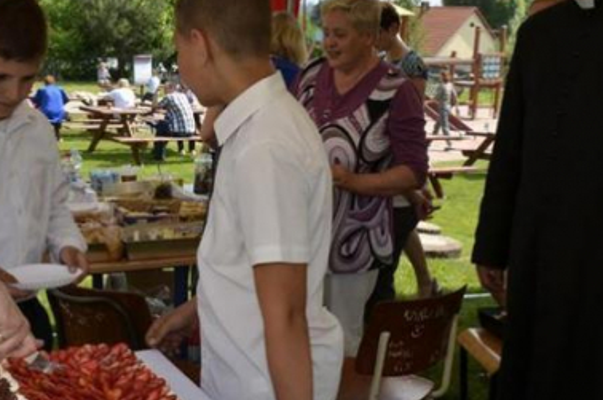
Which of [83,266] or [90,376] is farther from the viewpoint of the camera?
[83,266]

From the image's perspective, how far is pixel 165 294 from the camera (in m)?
5.22

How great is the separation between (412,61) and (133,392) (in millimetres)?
5511

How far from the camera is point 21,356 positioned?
1592 millimetres

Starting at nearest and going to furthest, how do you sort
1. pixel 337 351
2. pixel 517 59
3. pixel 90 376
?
pixel 90 376
pixel 337 351
pixel 517 59

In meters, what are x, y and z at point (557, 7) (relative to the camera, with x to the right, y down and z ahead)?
(0.84, -0.64, 3.12)

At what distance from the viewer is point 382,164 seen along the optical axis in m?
4.00

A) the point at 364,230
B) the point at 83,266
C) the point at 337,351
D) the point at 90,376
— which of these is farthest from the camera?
the point at 364,230

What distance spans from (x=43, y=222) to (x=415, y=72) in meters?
4.59

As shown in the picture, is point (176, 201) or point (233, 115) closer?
point (233, 115)

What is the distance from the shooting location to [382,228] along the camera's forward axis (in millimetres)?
3991

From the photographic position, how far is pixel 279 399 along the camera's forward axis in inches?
68.3

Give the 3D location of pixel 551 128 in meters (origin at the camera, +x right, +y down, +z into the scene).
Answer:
(0.81, -0.23, 3.04)

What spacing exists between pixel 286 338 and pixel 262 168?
0.34 m

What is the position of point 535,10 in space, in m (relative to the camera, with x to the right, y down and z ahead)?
(0.94, -0.77, 3.79)

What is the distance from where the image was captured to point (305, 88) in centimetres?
433

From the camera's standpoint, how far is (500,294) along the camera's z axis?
11.4ft

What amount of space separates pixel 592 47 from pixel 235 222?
64.4 inches

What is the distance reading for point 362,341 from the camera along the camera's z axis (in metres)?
3.04

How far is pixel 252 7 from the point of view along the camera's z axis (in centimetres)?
182

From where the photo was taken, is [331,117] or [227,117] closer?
[227,117]

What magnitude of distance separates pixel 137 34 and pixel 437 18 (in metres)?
25.1

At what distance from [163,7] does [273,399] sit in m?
38.6
